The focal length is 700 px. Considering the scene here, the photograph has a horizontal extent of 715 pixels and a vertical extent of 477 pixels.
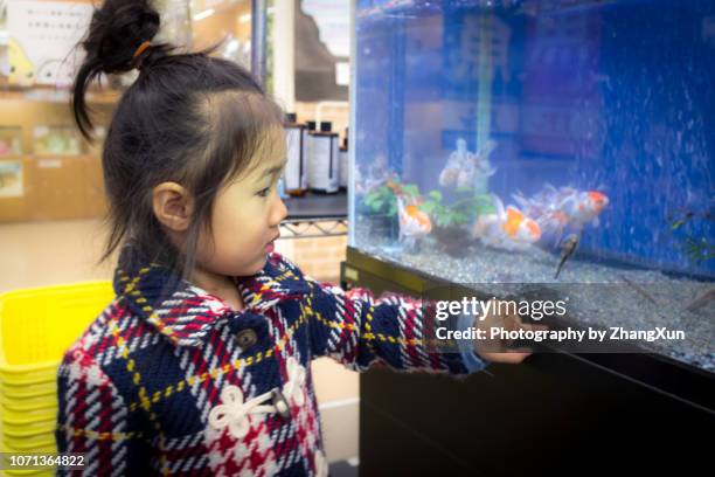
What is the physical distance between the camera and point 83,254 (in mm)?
2580

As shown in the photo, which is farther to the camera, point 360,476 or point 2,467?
point 360,476

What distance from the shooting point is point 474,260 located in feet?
4.60

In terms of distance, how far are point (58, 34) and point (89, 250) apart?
78cm

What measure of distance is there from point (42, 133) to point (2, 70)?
10.6 inches

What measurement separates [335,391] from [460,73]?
153 centimetres

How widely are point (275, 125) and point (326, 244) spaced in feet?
8.66

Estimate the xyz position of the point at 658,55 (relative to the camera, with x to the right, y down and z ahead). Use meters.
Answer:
(0.49, -0.30, 1.13)

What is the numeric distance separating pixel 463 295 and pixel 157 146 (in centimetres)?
60

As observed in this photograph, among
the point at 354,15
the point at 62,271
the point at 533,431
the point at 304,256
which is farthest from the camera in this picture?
the point at 304,256

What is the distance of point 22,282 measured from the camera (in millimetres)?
2475

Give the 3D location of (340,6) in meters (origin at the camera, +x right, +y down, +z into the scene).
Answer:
(-0.07, -1.01, 3.04)

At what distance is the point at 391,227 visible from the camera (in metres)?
1.63

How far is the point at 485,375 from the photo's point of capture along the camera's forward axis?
51.4 inches

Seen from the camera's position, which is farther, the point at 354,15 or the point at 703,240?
the point at 354,15

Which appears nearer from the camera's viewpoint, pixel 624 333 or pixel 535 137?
pixel 624 333

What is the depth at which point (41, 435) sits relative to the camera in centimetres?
108

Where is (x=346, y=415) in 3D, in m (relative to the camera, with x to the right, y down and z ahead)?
(-0.04, 0.64, 2.52)

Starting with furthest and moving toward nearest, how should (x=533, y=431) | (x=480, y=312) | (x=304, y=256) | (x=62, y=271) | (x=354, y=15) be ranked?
(x=304, y=256) > (x=62, y=271) > (x=354, y=15) > (x=533, y=431) > (x=480, y=312)

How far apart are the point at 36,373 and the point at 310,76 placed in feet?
6.97

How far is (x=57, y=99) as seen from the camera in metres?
2.41

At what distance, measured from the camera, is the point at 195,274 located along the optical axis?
0.94 metres

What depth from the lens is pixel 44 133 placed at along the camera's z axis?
8.00 ft
